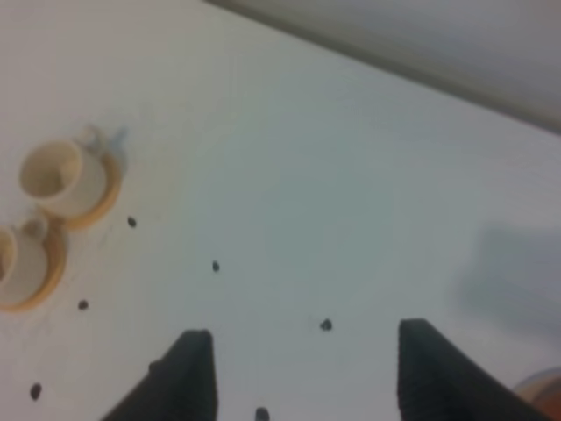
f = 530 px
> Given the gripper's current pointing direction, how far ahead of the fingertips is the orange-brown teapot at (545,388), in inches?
about 6.2 inches
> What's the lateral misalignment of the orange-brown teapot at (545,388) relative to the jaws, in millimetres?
right by 162 millimetres
